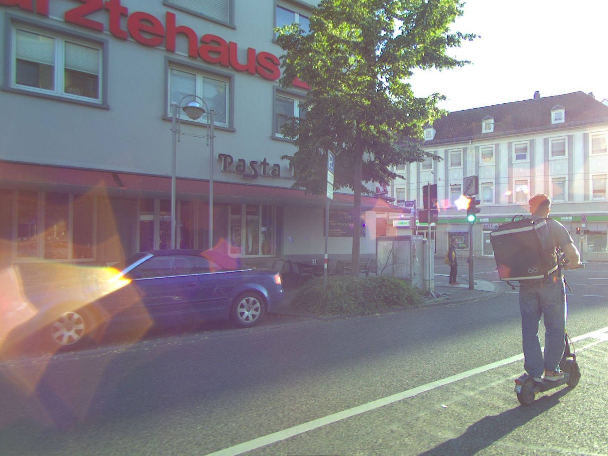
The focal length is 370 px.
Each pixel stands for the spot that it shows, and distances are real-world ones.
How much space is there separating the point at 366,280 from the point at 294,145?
597 cm

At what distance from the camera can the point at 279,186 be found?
39.6 ft

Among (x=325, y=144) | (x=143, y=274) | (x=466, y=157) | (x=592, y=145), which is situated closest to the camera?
(x=143, y=274)

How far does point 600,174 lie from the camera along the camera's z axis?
30.4m

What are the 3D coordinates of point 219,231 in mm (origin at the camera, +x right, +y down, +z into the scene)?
(-2507, 113, 11298)

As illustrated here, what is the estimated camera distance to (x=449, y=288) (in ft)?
36.6

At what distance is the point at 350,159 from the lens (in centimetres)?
1008

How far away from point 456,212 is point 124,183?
3414 cm

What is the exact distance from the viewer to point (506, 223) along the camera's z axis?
316 centimetres

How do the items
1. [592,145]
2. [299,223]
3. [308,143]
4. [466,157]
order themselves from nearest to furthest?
1. [308,143]
2. [299,223]
3. [592,145]
4. [466,157]

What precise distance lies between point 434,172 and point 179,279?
118 ft

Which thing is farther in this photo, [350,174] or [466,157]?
[466,157]

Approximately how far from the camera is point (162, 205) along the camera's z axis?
2102 cm

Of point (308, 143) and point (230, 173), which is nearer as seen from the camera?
point (308, 143)

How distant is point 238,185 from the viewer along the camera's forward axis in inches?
434

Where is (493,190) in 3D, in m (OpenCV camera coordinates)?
(18.11, -3.44, 34.99)

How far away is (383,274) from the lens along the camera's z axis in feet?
29.2

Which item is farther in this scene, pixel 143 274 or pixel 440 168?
pixel 440 168

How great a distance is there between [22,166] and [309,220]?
7867 millimetres

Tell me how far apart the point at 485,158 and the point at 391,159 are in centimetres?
3544

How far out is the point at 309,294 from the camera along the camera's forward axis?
818 cm

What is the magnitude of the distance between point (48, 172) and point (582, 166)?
123 ft

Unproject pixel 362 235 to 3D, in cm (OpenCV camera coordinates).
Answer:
(226, 29, 1436)
